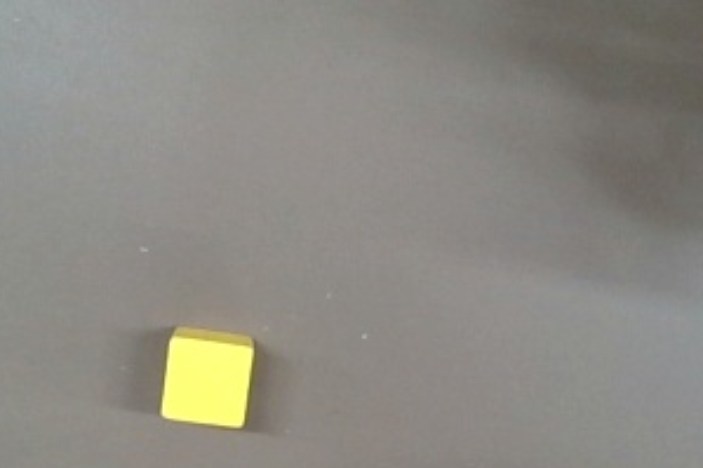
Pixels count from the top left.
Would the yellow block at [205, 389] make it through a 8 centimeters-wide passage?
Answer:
Yes.
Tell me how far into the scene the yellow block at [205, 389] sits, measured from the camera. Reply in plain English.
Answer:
The yellow block at [205, 389] sits 0.54 meters from the camera.
